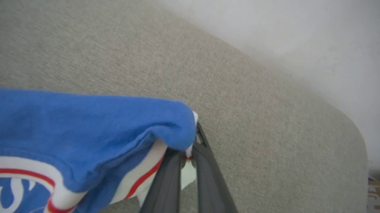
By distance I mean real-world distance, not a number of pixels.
Input: Find the distance between pixel column 263, row 56 and pixel column 85, row 60.
Output: Approx. 0.353 meters.
Input: Find the distance between pixel column 218, row 96 and pixel column 202, row 8.
Output: Approx. 0.225 meters.
Input: Find the distance between pixel column 335, row 170 and pixel column 87, row 66.
Output: Approx. 0.373 meters.
Input: Guess how far pixel column 280, row 125 is from the lens.
Output: Approx. 0.205 meters.
